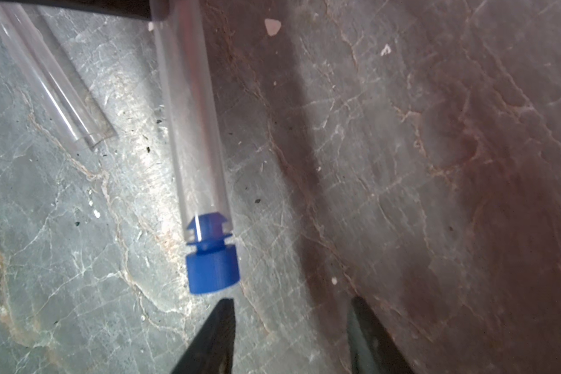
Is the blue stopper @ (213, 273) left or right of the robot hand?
left

